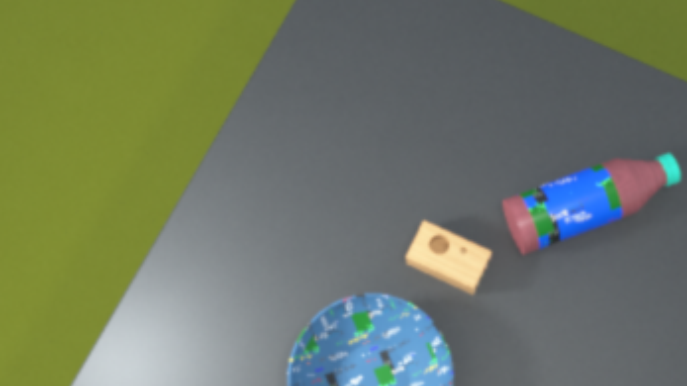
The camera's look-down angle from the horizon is 73 degrees.
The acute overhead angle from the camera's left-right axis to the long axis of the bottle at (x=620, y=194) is 19 degrees.
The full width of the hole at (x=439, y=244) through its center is 2.0cm.
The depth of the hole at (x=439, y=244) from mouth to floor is 1.8cm.
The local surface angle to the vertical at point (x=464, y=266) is 89 degrees.
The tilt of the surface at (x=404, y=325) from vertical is 46 degrees.
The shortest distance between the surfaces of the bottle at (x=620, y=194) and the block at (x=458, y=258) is 3.0cm.
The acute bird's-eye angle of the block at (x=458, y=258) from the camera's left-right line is 27 degrees.
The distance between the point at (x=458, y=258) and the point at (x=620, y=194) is 16.7cm.
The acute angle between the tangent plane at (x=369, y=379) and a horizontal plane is 0 degrees.
